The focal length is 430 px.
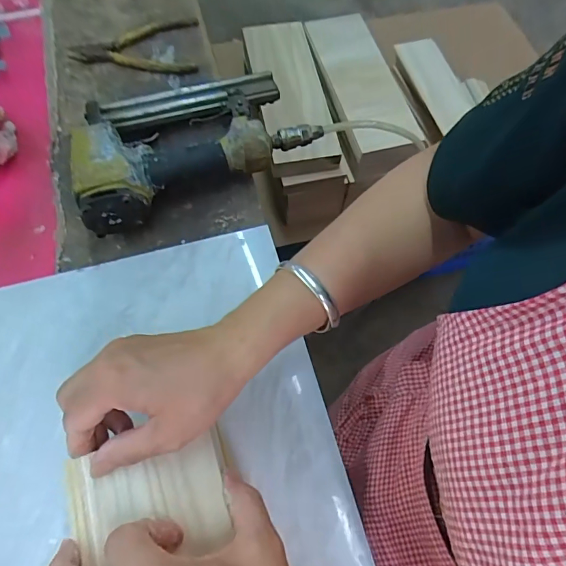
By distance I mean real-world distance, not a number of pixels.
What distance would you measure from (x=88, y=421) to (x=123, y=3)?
0.549m

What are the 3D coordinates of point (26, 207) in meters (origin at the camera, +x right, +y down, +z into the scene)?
(-0.270, -0.079, 0.452)

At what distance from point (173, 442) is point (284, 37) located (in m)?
0.668

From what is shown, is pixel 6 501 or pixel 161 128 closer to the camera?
pixel 6 501

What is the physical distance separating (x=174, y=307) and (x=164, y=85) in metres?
0.291

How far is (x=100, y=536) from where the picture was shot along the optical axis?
27.4 cm

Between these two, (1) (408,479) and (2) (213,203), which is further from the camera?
(2) (213,203)

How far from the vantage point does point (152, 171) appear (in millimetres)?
417

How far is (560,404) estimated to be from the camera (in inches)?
6.13

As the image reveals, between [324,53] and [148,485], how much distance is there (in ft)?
2.178

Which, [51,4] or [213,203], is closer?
[213,203]

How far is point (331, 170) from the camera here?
2.115 feet

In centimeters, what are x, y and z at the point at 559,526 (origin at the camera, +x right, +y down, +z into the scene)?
(9.5, 8.4, 14.6)

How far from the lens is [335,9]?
1.923 metres

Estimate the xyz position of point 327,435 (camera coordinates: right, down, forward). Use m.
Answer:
(0.038, 0.131, 0.364)

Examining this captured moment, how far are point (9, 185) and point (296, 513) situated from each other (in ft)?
1.440

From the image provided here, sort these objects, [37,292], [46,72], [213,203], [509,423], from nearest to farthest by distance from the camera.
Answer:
[509,423] → [37,292] → [213,203] → [46,72]

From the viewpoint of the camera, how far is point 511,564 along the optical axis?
16.3 cm

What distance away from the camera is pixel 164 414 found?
26.2 cm

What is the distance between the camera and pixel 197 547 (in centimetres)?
27.3

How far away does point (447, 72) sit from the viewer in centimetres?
85.5

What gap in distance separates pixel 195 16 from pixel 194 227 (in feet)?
1.009

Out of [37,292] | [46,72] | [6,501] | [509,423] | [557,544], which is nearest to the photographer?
[557,544]
